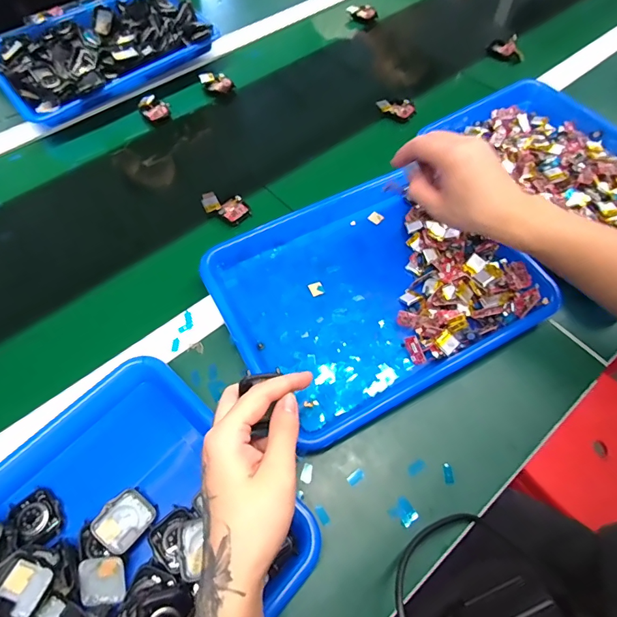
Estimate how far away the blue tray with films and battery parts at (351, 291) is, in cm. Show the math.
Edges: (297, 445), (560, 292)
Actual span ≈ 34.4 cm
Apparent span = √((560 - 297)² + (445 - 292)²) = 304 px
Focal length ≈ 410 px
Distance = focal length × actual span / apparent span = 410 × 34.4 / 304 = 46.4 cm
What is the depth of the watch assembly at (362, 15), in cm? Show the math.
Edges: (347, 13), (376, 11)
Actual span ≈ 5.5 cm
Apparent span = √((376 - 347)² + (13 - 11)²) = 29 px
Distance = focal length × actual span / apparent span = 410 × 5.5 / 29 = 77.8 cm
